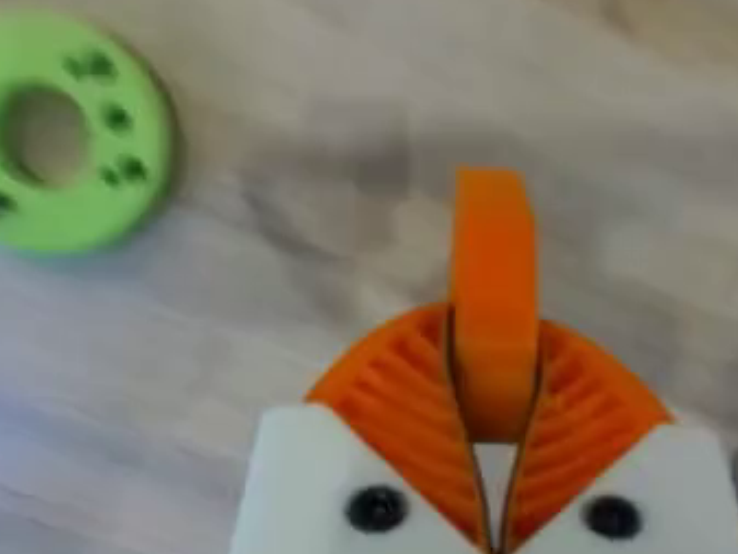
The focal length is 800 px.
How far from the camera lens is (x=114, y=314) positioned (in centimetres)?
35.5

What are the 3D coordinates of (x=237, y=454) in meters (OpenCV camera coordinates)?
(-0.057, 0.078, 0.363)

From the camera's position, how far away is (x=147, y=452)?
0.363 metres

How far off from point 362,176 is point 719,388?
0.640ft

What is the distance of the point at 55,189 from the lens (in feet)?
1.081

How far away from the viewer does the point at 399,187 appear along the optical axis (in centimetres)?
34.9

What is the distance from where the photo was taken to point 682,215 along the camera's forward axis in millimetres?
353

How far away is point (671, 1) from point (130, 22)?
0.225 meters

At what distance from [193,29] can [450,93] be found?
10.6cm

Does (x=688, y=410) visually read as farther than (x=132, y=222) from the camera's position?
Yes

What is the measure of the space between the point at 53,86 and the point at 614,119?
226 mm

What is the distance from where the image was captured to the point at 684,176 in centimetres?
35.0

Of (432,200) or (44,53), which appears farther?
(432,200)

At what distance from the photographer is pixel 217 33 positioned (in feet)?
1.110

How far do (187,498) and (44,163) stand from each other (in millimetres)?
153

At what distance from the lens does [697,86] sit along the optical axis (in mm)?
344

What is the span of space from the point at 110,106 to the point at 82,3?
4.6 cm

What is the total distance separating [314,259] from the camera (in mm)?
353

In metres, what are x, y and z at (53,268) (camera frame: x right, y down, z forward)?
(-0.128, -0.003, 0.351)

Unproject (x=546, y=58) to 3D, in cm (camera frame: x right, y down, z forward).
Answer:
(7.7, -9.5, 34.2)
